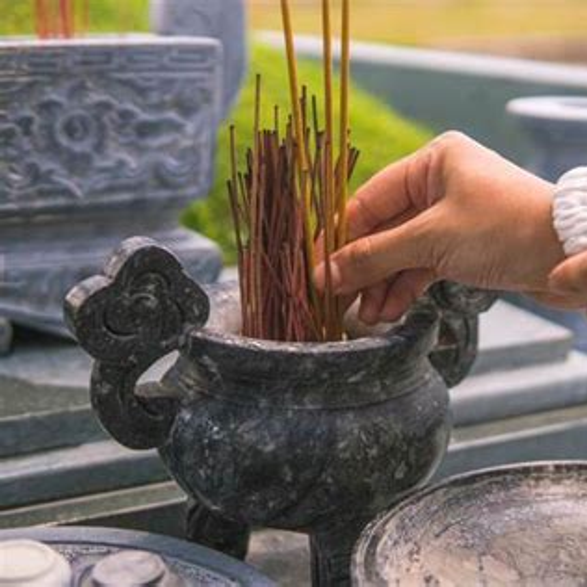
Is the incense burner handle at (134,337) small enough across to fit a 20 centimetres opening?
Answer:
yes
Next: overall length of the incense burner rim at (311,366). No need to be exact. Don't use digits.
Answer:
seventeen centimetres
How long do you think the incense burner handle at (134,337) is? No need to be exact. Don't use digits.
Answer:
fourteen centimetres
